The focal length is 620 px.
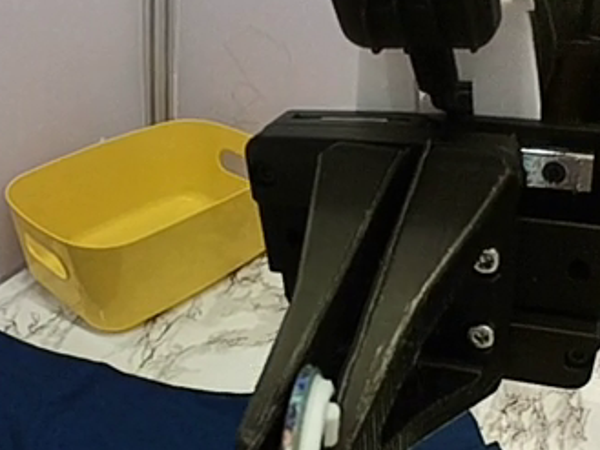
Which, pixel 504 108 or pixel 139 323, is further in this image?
pixel 139 323

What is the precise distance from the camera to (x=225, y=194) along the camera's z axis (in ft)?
2.742

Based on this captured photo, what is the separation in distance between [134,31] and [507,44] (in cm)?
72.7

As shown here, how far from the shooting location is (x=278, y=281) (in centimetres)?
71.1

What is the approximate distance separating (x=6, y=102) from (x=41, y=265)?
18.7 centimetres

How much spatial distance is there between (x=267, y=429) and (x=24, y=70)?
65.1 cm

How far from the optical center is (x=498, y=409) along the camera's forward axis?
1.835 ft

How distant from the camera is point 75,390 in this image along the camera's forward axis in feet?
1.736

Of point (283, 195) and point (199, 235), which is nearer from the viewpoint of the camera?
point (283, 195)

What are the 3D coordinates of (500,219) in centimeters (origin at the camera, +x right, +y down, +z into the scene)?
(4.2, -0.1, 12.5)

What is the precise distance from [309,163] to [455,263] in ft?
0.175

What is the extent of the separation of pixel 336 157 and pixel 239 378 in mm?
463

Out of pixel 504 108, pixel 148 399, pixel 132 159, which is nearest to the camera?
pixel 504 108

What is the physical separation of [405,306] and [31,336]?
1.891 ft

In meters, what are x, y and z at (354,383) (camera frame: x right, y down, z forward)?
(0.010, 0.027, 0.103)

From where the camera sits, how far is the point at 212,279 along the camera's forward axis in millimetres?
685

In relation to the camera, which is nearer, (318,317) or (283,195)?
(318,317)

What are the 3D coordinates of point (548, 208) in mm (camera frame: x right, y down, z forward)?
(61, -4, 143)

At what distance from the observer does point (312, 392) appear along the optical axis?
3.73 inches

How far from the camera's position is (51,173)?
675 mm

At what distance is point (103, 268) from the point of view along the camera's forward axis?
0.561 meters

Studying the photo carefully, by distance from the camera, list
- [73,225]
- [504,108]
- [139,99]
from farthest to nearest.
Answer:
[139,99] → [73,225] → [504,108]

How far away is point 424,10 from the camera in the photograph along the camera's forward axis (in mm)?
127
